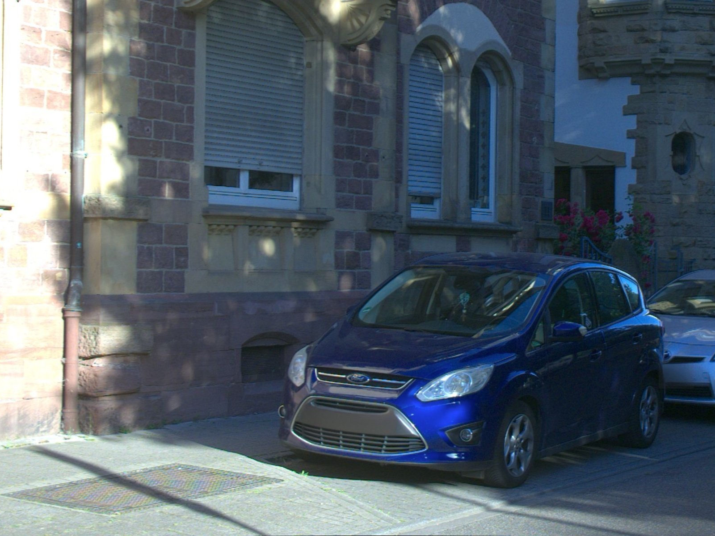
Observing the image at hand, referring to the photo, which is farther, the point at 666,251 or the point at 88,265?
the point at 666,251

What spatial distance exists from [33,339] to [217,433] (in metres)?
1.97

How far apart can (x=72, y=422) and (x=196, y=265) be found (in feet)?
5.94

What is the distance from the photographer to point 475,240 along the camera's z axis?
17.5 m

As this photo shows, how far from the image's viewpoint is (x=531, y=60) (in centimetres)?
1867

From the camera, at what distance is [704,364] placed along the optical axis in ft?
48.6

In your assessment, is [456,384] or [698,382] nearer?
[456,384]

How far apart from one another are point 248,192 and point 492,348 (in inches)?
155

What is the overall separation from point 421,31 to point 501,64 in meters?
1.98

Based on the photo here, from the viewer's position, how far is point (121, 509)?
9458 millimetres

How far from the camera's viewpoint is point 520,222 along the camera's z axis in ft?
61.1

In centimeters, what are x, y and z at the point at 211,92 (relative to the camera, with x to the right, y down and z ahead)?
(-126, -151, 1322)

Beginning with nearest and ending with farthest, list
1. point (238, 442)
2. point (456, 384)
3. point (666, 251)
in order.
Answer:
1. point (456, 384)
2. point (238, 442)
3. point (666, 251)

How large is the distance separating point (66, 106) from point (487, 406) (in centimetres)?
428

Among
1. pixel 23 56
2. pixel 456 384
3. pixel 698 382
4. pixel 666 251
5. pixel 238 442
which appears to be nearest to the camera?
pixel 456 384

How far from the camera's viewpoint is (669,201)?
79.1 ft

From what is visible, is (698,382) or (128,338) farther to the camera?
(698,382)

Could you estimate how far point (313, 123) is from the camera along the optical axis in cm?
1480

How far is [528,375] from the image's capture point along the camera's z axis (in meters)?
10.7

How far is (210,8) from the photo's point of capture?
1281 cm

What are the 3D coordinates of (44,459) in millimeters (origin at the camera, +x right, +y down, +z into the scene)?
(-2286, 1393, 11211)

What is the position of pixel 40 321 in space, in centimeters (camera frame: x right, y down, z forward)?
(-245, 41, 1188)

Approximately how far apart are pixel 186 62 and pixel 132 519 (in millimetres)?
4954
